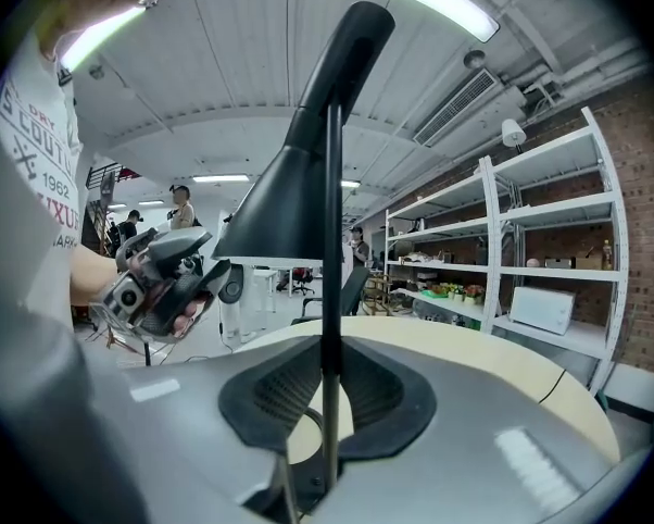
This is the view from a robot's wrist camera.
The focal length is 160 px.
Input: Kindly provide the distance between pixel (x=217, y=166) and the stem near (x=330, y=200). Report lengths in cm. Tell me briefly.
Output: Close to 412 centimetres.
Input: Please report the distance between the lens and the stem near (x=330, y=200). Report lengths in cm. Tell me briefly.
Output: Estimated at 10 centimetres.
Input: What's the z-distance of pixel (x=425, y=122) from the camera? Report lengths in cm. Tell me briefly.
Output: 149 centimetres, roughly.
